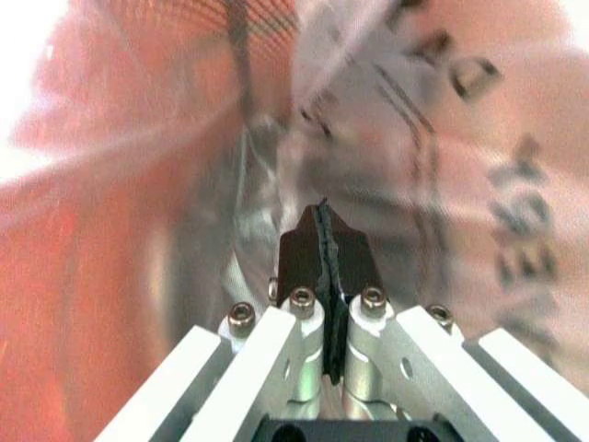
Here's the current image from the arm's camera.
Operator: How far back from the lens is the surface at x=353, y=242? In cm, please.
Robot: ~11.9 cm
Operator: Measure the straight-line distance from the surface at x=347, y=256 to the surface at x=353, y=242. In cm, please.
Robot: ~0.9 cm
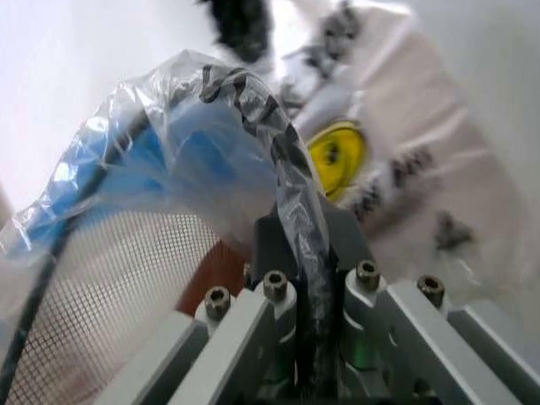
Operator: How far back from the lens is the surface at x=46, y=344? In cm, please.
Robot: ~18.2 cm
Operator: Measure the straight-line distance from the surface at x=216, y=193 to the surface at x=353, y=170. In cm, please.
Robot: ~22.1 cm
